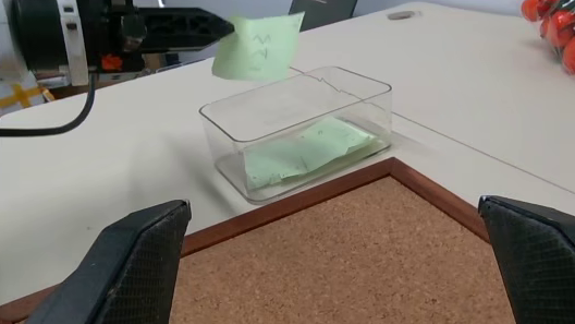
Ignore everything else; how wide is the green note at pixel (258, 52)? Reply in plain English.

In reality, the green note at pixel (258, 52) is 5.7cm wide.

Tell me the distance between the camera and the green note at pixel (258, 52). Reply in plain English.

Relative to the camera, the green note at pixel (258, 52) sits at a depth of 30.6cm.

